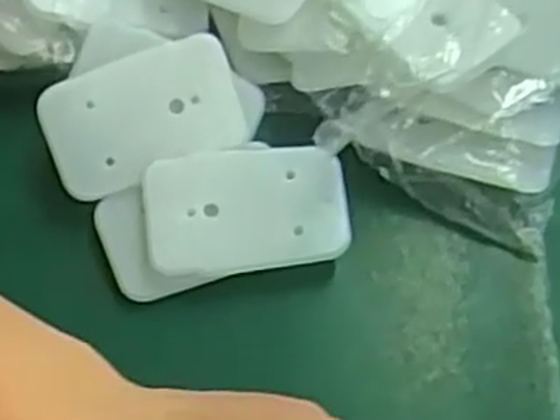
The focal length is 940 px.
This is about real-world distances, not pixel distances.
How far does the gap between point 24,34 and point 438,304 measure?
0.574 ft

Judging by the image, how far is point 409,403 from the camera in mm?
312

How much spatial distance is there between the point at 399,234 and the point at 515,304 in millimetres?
46

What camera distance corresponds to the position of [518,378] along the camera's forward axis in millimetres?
315

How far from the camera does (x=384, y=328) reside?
1.063 ft

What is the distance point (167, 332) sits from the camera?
321mm

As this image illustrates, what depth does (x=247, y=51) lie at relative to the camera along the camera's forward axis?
0.340 metres

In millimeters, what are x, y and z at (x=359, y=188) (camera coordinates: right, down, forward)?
(27, -7, 336)

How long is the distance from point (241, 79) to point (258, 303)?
0.082m

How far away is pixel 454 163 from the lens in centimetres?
33.0

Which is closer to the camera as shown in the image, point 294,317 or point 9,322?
point 9,322

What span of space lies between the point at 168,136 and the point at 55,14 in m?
0.060

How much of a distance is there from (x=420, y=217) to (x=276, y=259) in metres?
0.056

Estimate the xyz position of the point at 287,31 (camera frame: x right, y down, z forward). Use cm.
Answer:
(0.2, -6.1, 33.1)

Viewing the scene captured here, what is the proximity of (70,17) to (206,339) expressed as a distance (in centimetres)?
12.5

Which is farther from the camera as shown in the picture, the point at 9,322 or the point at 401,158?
the point at 401,158

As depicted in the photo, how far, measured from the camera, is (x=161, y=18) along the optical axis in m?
0.344

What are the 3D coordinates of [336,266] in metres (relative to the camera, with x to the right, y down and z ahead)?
(0.020, 0.020, 0.331)

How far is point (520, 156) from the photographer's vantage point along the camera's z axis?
32.9cm

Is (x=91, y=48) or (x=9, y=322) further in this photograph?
(x=91, y=48)

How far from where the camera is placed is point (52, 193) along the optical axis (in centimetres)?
33.7
